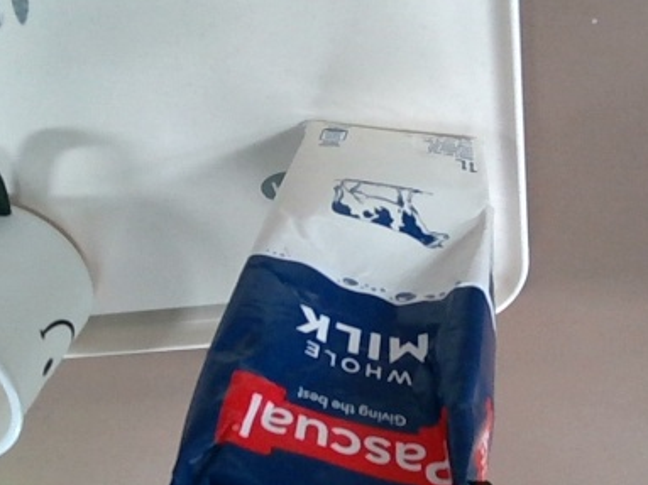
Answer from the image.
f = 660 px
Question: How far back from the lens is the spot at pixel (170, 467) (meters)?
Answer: approximately 0.426 m

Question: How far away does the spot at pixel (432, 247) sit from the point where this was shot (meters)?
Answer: approximately 0.207 m

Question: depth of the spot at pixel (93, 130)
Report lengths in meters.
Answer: approximately 0.302 m

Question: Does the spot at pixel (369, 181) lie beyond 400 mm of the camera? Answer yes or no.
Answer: no

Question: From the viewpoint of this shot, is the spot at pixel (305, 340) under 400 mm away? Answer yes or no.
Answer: yes

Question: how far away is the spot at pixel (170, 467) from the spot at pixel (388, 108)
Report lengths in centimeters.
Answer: approximately 28.2 cm

